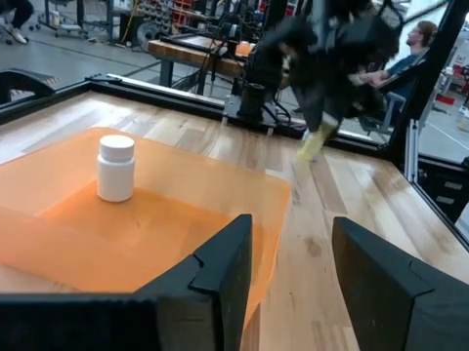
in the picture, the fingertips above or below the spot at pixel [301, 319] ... above
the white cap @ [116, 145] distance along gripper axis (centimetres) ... 24
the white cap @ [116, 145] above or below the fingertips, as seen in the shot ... above
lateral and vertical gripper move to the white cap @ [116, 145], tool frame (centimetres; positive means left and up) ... (18, -3)
